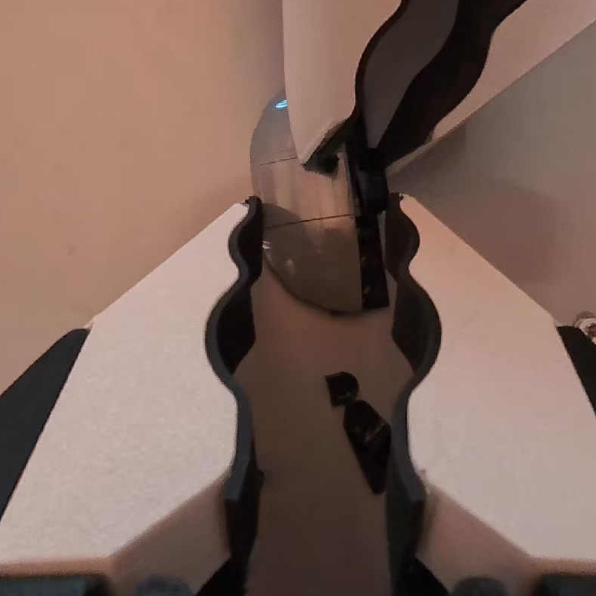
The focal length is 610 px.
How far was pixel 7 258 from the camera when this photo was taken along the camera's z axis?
0.155m

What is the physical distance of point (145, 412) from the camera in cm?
8.1

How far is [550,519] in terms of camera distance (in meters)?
0.066

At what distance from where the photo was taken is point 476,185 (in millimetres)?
167
